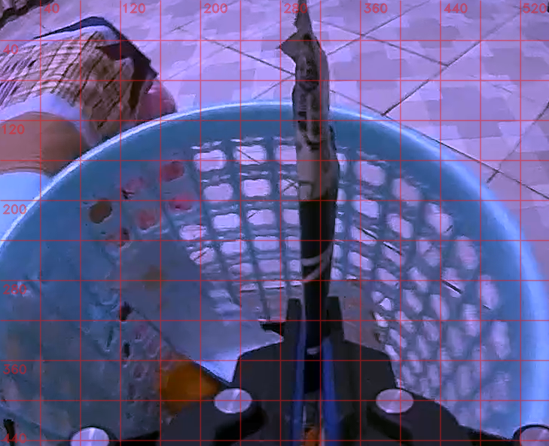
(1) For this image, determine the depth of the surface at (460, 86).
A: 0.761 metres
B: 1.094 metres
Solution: B
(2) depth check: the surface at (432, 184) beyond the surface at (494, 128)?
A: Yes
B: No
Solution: B
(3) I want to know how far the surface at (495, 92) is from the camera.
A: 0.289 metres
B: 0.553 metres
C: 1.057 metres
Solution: C
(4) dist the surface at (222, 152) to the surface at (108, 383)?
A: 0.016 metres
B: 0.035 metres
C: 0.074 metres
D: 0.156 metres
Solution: D
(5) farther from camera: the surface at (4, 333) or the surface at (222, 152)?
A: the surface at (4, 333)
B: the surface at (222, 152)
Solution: B
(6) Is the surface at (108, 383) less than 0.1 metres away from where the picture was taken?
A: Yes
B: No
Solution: B
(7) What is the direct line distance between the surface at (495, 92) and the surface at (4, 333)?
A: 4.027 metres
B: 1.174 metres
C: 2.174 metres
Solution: B
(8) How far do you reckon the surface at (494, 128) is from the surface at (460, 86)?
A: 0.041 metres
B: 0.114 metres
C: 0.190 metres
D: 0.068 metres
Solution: C
